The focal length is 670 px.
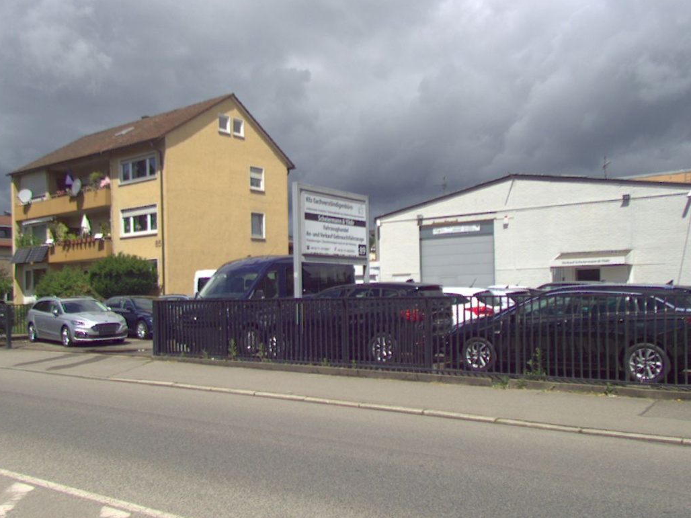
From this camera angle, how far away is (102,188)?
117 ft

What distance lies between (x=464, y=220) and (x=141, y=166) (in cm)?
1803

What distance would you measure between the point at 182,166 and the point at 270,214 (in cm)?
709

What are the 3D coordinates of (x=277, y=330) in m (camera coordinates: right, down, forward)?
(-1.38, 1.40, 13.32)

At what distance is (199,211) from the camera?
3500 centimetres

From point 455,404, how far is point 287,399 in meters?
2.58

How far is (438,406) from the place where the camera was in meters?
9.24

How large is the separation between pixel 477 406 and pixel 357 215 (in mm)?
7212

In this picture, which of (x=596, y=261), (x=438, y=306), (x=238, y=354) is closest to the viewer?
(x=438, y=306)

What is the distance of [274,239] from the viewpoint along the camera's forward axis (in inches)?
1573

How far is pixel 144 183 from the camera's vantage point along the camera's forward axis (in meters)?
34.1

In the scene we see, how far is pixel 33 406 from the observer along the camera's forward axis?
9.13 meters

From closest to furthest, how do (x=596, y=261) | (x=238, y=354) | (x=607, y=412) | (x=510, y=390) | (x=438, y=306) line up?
(x=607, y=412), (x=510, y=390), (x=438, y=306), (x=238, y=354), (x=596, y=261)

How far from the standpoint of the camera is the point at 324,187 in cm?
1456

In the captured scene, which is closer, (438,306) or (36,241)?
(438,306)

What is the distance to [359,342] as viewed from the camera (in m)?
12.2

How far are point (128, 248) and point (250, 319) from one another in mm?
23216

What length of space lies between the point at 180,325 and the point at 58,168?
27853 mm

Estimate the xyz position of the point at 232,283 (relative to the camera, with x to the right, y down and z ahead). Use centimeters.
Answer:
(-305, 64, 1792)

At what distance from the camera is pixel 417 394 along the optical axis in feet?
33.3

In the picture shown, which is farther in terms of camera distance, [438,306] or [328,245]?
[328,245]

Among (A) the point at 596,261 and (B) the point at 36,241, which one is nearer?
(A) the point at 596,261

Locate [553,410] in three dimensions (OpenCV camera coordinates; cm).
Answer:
(264, 188, 873)
